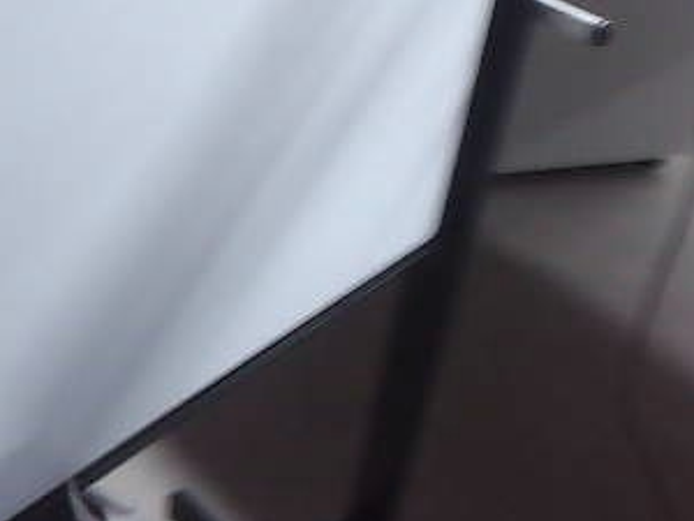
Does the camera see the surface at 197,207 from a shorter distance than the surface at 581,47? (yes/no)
Yes.

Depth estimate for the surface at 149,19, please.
Approx. 0.419 meters.

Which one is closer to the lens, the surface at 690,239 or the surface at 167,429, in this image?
The surface at 167,429.

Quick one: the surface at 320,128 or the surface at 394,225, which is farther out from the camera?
The surface at 394,225.

